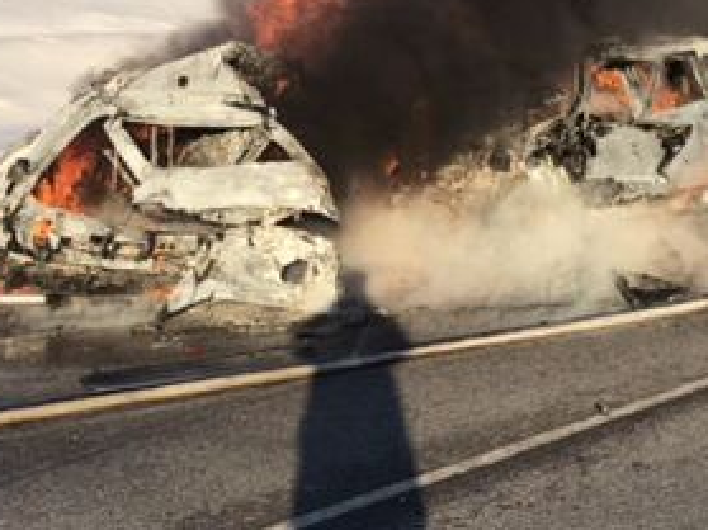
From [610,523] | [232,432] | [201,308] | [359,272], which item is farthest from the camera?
[359,272]

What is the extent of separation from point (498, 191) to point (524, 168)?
0.41 metres

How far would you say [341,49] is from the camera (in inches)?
383

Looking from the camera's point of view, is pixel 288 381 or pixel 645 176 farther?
pixel 645 176

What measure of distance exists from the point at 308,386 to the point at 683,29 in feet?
28.1

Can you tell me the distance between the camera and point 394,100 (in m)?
9.84

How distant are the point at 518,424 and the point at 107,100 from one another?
3.60 meters

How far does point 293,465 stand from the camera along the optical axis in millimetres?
5339

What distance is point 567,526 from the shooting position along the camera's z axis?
15.5 feet

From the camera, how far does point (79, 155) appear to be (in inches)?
313

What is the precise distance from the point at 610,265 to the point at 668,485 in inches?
180

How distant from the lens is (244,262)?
7591 mm

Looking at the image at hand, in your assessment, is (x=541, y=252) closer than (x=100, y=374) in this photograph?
No

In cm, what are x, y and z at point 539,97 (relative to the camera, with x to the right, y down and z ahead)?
(161, -147, 1105)

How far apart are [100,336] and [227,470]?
8.62ft

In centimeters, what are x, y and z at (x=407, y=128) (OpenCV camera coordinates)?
(42, -110, 1002)

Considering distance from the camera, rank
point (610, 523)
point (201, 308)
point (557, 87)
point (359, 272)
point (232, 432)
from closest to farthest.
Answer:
1. point (610, 523)
2. point (232, 432)
3. point (201, 308)
4. point (359, 272)
5. point (557, 87)

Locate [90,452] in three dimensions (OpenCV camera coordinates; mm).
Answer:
(-1178, 840, 5493)

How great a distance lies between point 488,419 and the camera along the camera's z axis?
6.02 meters

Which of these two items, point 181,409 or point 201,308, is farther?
point 201,308

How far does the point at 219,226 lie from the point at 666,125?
5026 millimetres

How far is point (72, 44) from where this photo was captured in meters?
22.4

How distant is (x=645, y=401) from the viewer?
6.33m
